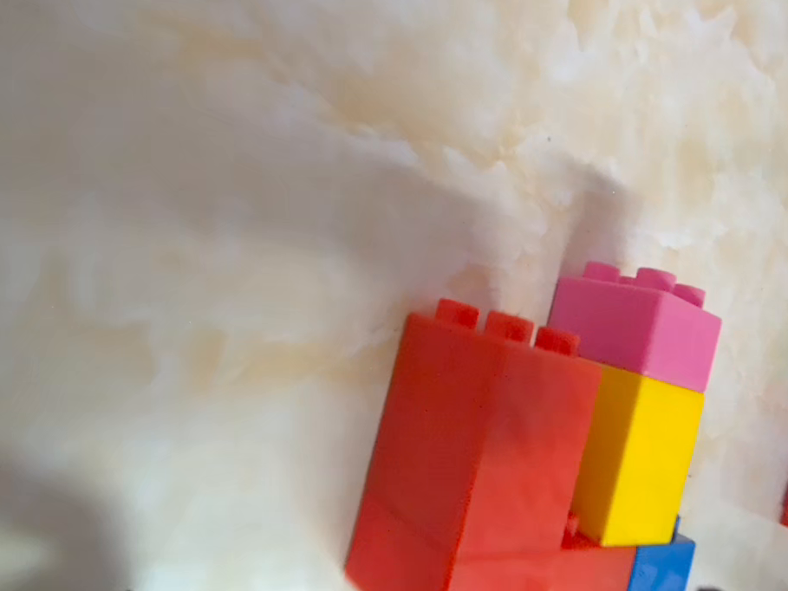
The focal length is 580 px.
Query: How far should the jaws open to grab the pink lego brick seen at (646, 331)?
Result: 26 mm
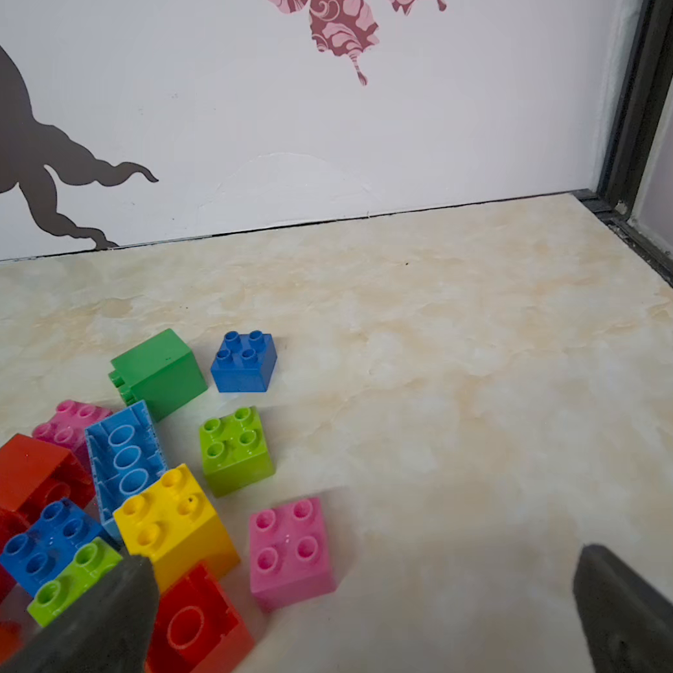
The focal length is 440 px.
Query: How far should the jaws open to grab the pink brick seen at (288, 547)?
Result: 32 mm
